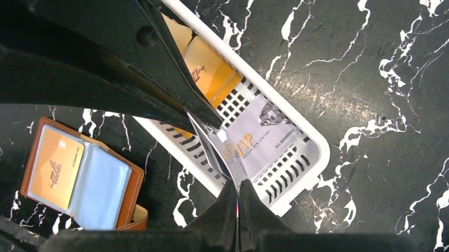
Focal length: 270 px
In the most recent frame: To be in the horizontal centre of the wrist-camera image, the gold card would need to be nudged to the right.
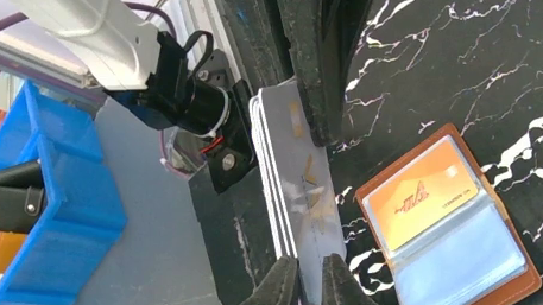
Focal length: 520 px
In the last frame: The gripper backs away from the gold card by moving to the left.
